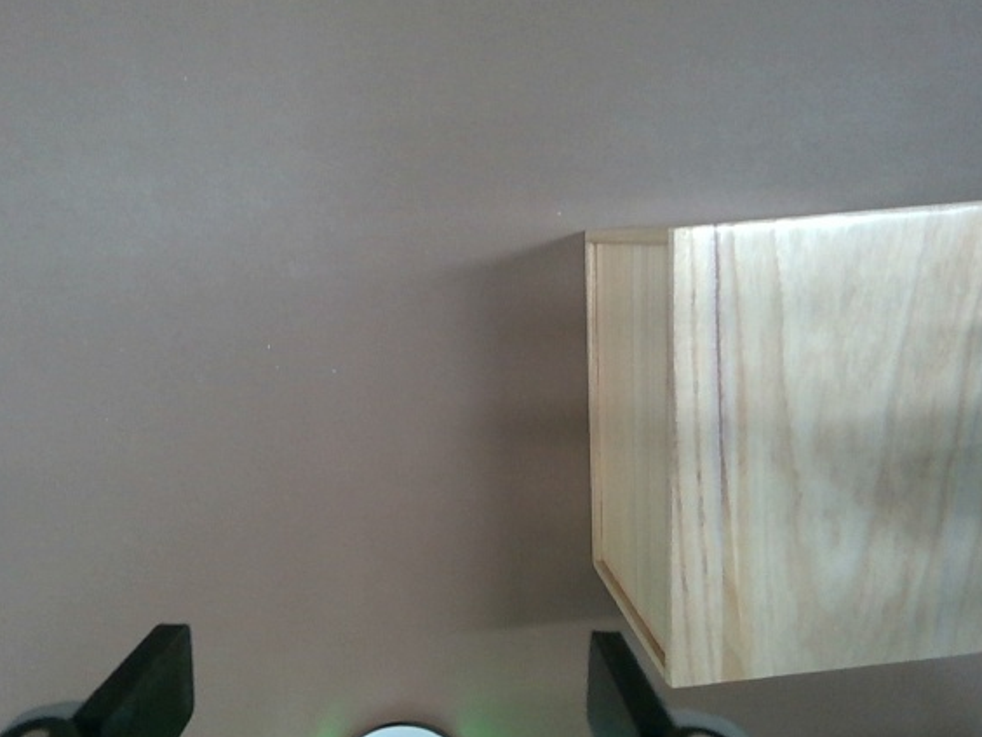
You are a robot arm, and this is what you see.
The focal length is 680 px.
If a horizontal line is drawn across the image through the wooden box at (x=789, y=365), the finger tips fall below it.
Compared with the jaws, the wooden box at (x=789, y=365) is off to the right.
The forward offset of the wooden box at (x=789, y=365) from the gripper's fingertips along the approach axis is 30.0 cm.
